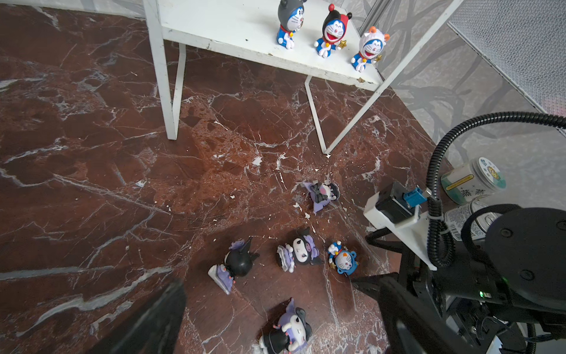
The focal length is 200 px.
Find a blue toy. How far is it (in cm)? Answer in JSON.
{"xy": [342, 257], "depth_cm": 30.4}
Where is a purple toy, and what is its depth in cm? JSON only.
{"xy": [325, 192], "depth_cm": 33.3}
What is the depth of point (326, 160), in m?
0.412
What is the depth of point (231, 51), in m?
0.214
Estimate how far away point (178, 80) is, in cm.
37.2
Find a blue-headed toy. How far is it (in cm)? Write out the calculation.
Location: (335, 25)
Edge pixels: (322, 28), (343, 36)
Size in pixels = √((343 - 322)² + (36 - 28)²) = 22 px
Real size ≈ 2.7 cm
Distance = focal length · real size / size in pixels = 200 · 2.7 / 22 = 24.5 cm
